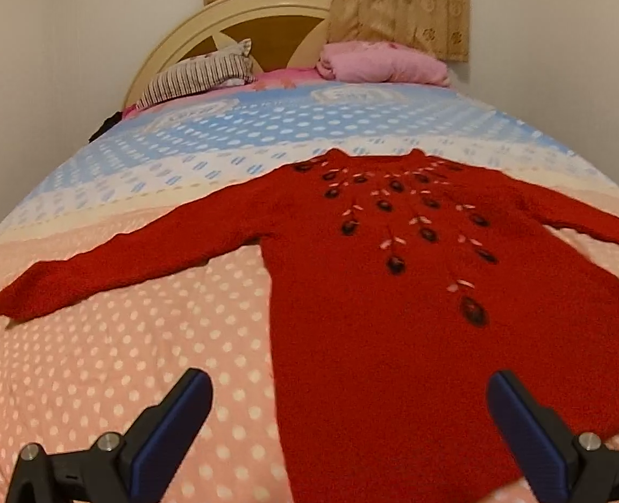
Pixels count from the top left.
> depth of the red sweater at 410,340
In centimeters, please. Roughly is fine. Digits only.
23
> Answer this for the image: the spot at 353,213 closer to the camera than the spot at 127,34?
yep
> Find the depth of the spot at 373,194. In centimeters, please. Roughly is fine. Digits only.
42
> Where along the depth axis is the spot at 294,309, counting from the camera in centimeters? Roughly is fine. Digits only.
27
